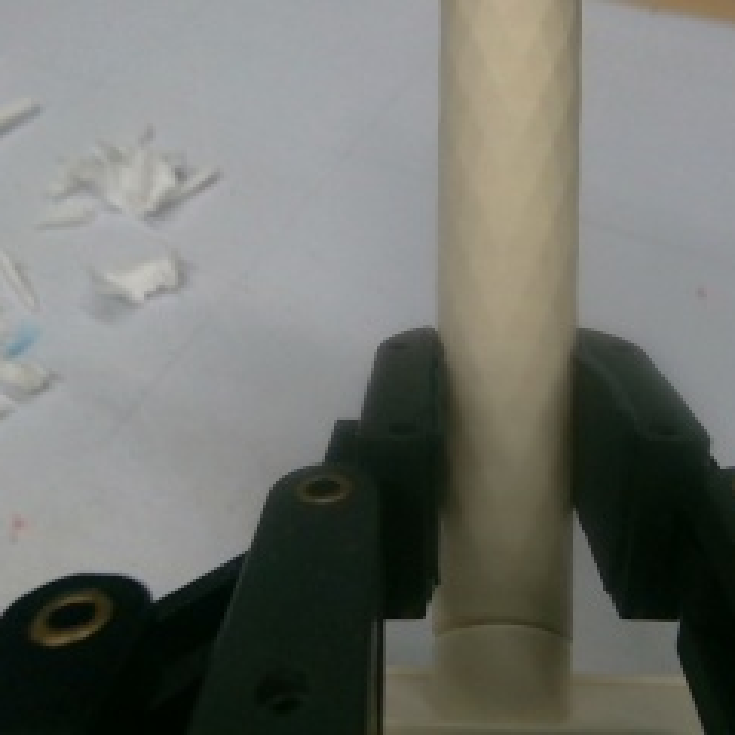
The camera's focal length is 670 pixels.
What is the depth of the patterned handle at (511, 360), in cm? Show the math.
Physical size ≈ 1.8 cm
Opposite edges: (445, 360), (570, 361)
Size in pixels = sqrt((570 - 445)^2 + (361 - 360)^2) = 125 px
Distance from the camera = focal length * physical size / size in pixels = 670 * 1.8 / 125 = 9.6 cm
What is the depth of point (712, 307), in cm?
20.8
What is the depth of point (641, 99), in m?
0.272
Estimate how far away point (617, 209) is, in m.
0.233
